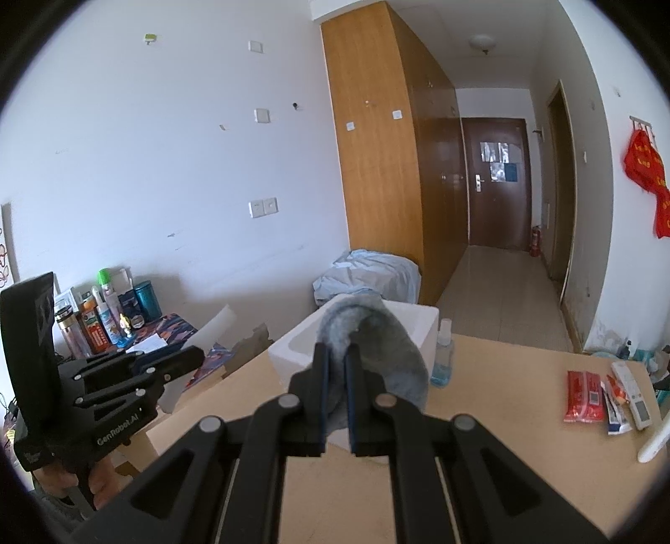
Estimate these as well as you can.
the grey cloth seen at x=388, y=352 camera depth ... 0.12 m.
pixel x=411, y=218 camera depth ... 1.60 m.
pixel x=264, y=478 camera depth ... 0.05 m.
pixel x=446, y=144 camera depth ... 2.07 m.
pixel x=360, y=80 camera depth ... 1.35 m.
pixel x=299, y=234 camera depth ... 1.51 m.
